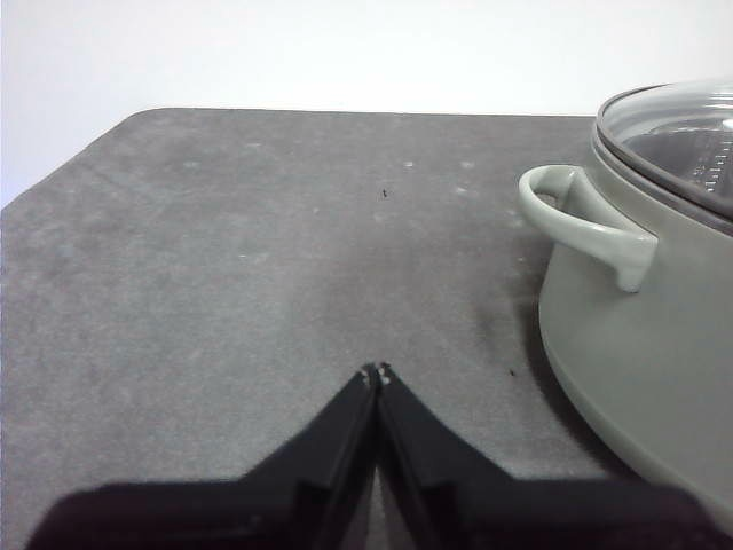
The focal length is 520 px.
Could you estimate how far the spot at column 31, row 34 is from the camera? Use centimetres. The depth is 69.3 centimetres.
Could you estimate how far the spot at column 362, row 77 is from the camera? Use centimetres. The depth is 72.5 centimetres.
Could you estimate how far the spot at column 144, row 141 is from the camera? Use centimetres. The depth is 63.1 centimetres.
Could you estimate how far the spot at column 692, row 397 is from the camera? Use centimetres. The depth is 18.8 centimetres.
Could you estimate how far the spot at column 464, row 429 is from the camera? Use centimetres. The depth is 26.7 centimetres.
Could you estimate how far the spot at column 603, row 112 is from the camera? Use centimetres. The depth is 26.9 centimetres.
